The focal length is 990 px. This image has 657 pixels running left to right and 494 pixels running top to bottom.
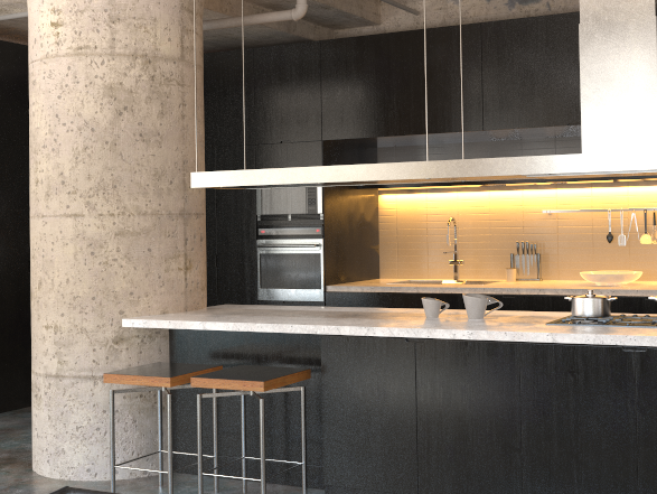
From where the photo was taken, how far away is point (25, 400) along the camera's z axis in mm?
8515

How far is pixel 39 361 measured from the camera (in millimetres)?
6191

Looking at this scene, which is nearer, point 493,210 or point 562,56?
point 562,56

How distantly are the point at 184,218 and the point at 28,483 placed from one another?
5.82 ft

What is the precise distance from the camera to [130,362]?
6.02m

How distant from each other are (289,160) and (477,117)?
69.1 inches

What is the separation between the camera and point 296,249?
27.9 feet

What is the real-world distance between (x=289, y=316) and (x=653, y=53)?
2491 mm

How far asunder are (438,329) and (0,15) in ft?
14.1

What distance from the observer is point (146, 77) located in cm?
602

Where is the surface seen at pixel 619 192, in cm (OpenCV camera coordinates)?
(242, -45, 809)

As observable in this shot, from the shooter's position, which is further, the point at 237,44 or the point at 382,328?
the point at 237,44

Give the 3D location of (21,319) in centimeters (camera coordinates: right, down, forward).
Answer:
(-252, 59, 847)

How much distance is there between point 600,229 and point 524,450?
394cm

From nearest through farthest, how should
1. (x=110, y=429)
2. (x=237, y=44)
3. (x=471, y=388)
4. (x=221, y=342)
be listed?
(x=471, y=388)
(x=110, y=429)
(x=221, y=342)
(x=237, y=44)

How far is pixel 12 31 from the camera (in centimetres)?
864

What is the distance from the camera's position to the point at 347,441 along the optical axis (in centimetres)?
514

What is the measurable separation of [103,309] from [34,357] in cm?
63

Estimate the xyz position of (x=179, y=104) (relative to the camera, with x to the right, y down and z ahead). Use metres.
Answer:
(-0.91, -0.88, 6.18)

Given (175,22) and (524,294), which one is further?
(524,294)

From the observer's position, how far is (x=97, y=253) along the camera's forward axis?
5979 millimetres

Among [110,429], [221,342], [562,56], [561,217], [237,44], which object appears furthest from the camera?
[237,44]

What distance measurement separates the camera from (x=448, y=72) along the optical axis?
775 centimetres
